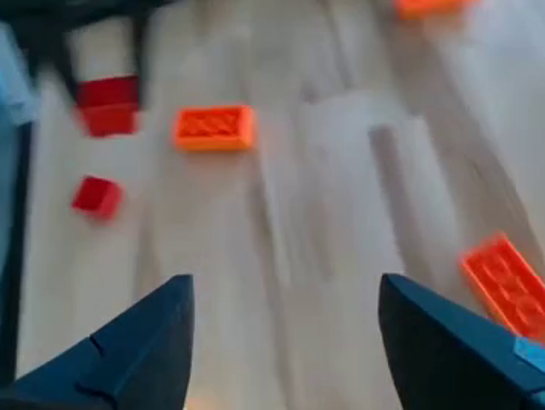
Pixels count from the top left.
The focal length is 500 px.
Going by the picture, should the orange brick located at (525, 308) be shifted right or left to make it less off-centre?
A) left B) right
A

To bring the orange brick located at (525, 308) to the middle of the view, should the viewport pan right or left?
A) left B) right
B

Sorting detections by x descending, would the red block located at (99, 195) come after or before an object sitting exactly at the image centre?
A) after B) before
A

